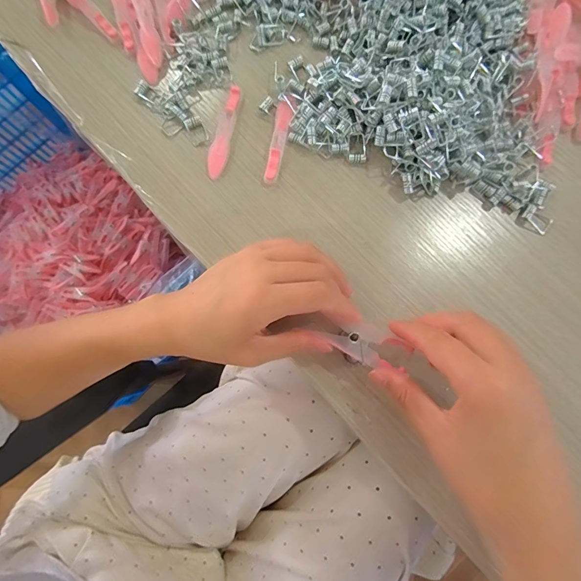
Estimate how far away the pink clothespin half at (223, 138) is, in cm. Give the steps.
Edge pixels: (235, 85), (212, 180)
Real span ≈ 7.9 cm
Span in pixels = sqrt((235 - 212)^2 + (180 - 85)^2) = 98 px
Focal length ≈ 370 px
Depth = focal length * real span / span in pixels = 370 * 7.9 / 98 = 29.8 cm
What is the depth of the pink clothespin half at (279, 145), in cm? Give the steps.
Edge pixels: (289, 96), (267, 184)
Real span ≈ 7.2 cm
Span in pixels = sqrt((289 - 267)^2 + (184 - 96)^2) = 91 px
Depth = focal length * real span / span in pixels = 370 * 7.2 / 91 = 29.3 cm
